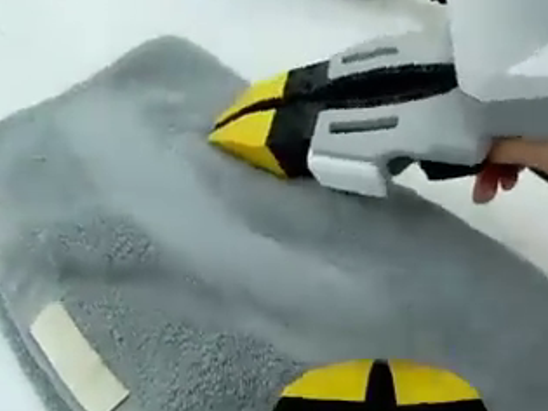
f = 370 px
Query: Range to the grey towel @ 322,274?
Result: approx. 13.7 cm
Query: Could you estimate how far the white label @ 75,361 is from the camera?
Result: approx. 11.2 cm
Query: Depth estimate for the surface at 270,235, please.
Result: approx. 15.0 cm
